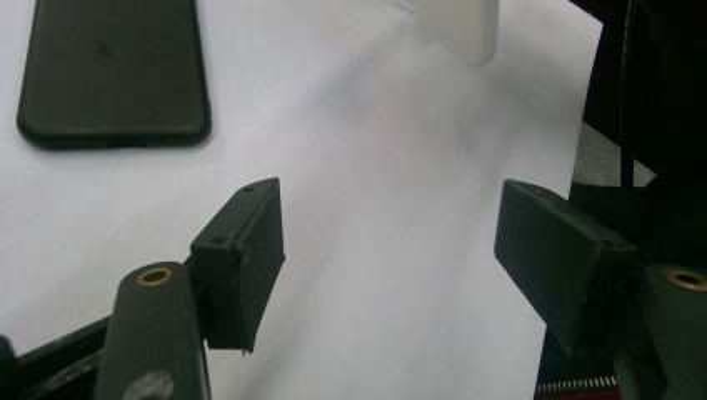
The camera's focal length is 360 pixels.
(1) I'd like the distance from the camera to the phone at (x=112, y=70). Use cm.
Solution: 17.7 cm.
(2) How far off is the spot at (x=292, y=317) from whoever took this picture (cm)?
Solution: 15.7 cm.
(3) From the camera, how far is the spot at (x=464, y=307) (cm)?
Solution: 18.6 cm.
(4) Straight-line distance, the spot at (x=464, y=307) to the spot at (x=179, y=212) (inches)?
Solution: 5.8 in.
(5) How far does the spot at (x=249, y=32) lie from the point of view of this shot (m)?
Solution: 0.237 m.
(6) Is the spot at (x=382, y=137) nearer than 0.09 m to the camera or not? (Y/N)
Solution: N.
